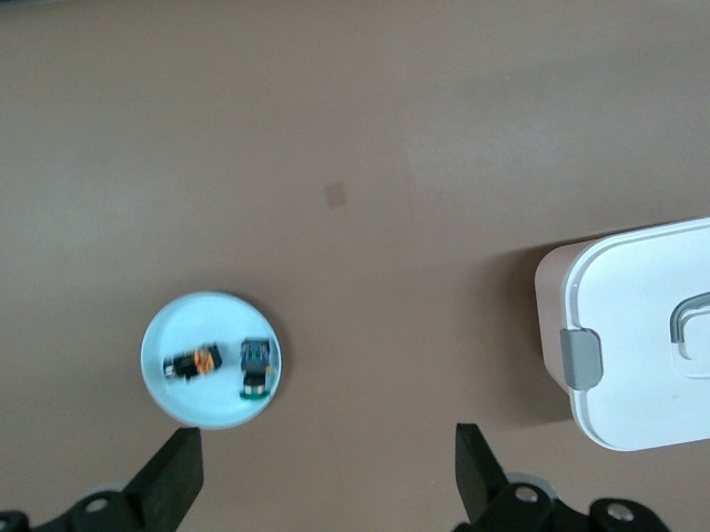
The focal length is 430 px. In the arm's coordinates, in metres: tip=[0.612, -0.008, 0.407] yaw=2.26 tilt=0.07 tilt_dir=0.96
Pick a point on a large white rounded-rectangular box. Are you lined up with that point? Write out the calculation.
Large white rounded-rectangular box: at (625, 298)
Where the gripper would land: (344, 269)
Error right in the image ≈ 0.281 m
Error up in the image ≈ -0.013 m
Image right, in the arm's axes = (cos(yaw), sin(yaw)) = (cos(2.26), sin(2.26)) = (-0.636, 0.772)
Image up, in the arm's axes = (-sin(yaw), cos(yaw)) = (-0.772, -0.636)
Move = error right * image right + error up * image up = 0.281 * (-0.636, 0.772) + (-0.013) * (-0.772, -0.636) = (-0.169, 0.225) m
Target = tip + move = (0.612, -0.008) + (-0.169, 0.225) = (0.443, 0.217) m
Distance to move = sqrt((-0.169)^2 + 0.225^2) = 0.281 m
Lined up (within 0.02 m)? 0.281 >= 0.02, so no
